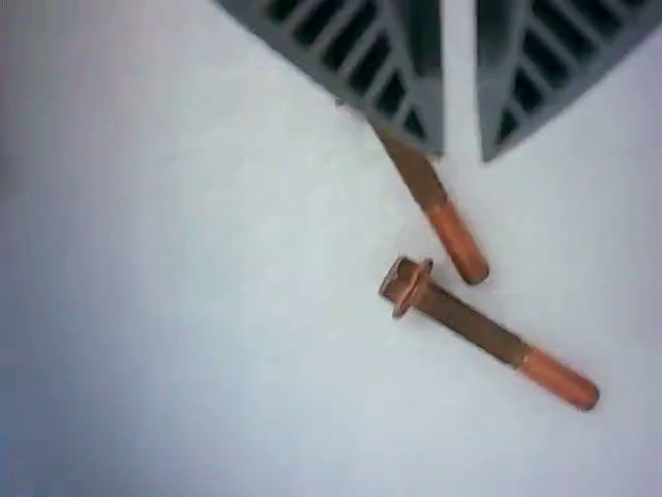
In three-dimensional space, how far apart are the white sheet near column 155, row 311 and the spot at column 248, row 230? 3.2 inches.
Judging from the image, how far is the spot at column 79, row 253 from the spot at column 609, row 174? 14.6 inches.
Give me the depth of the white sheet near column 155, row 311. 12.4 inches.
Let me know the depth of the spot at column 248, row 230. 12.8 inches.
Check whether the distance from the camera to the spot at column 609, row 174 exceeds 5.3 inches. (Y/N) Y.
